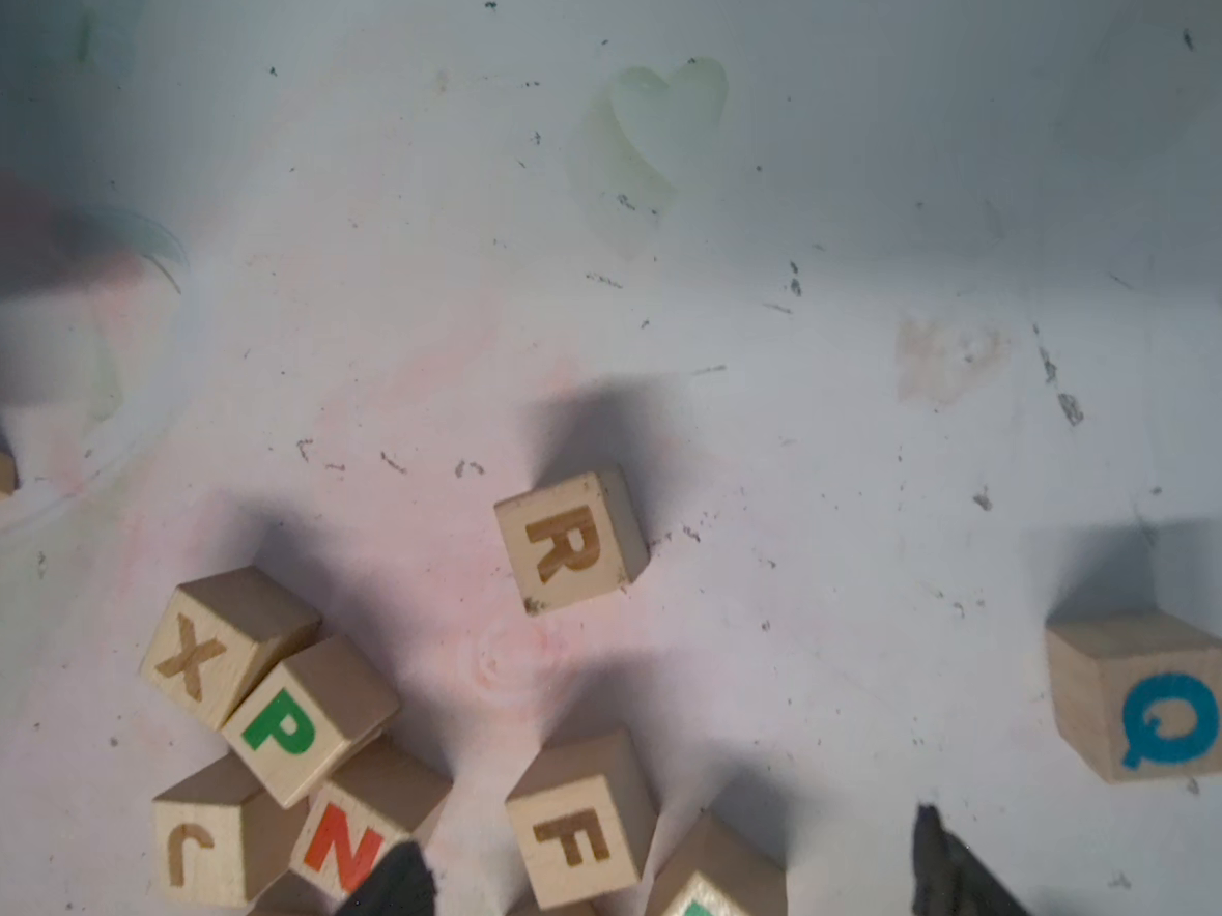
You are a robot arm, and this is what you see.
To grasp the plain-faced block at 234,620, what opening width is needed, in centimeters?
about 3 cm
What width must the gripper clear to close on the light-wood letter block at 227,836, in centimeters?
about 4 cm
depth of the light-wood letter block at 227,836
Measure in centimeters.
about 20 cm
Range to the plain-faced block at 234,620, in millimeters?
about 202 mm
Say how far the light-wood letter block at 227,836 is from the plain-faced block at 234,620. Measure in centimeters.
about 6 cm
